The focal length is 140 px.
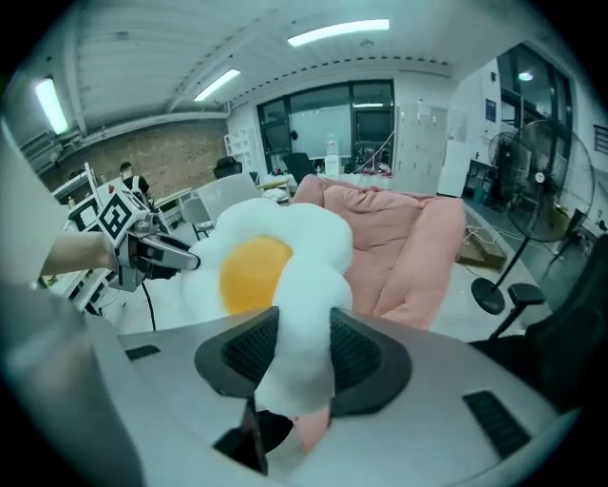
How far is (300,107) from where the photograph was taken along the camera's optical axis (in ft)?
9.487

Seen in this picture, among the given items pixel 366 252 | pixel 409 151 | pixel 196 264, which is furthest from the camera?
pixel 409 151

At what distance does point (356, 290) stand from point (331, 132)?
3.743 m

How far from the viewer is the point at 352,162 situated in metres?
3.138

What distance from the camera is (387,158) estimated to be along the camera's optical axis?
2733 millimetres

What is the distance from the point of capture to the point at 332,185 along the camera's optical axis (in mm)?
571

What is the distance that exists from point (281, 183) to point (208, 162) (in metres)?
3.028

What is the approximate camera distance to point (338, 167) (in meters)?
2.872

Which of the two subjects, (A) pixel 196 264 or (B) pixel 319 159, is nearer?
(A) pixel 196 264

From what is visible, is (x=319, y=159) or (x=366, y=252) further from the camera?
(x=319, y=159)

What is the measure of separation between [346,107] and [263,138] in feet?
7.945

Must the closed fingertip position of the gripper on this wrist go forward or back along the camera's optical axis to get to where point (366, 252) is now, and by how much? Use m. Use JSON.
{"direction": "forward", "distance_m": 0.365}

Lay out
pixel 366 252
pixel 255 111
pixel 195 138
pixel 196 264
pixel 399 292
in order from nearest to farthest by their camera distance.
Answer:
pixel 196 264
pixel 399 292
pixel 366 252
pixel 195 138
pixel 255 111

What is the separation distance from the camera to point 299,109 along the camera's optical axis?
2.930 meters

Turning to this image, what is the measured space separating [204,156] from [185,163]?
0.556 meters

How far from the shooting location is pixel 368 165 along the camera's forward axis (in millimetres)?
2964

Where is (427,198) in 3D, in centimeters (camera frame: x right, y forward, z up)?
(36.0, 35.1, 12.4)

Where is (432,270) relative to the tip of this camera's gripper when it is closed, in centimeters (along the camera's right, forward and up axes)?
(30.0, 16.3, -1.9)

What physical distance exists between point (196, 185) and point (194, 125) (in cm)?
161.0

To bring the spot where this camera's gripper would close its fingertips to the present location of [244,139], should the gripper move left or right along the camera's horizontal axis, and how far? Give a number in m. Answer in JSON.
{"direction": "left", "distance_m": 1.671}

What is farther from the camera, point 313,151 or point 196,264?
point 313,151

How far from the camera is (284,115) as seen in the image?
314.7cm

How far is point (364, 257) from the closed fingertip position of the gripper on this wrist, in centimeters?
42.4

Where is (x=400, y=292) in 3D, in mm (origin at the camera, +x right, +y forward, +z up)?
(239, 320, -135)

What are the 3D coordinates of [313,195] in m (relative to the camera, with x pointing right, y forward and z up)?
(0.025, 0.589, 0.186)

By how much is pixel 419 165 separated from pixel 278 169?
3580mm

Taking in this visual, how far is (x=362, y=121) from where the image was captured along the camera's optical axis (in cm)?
254.8
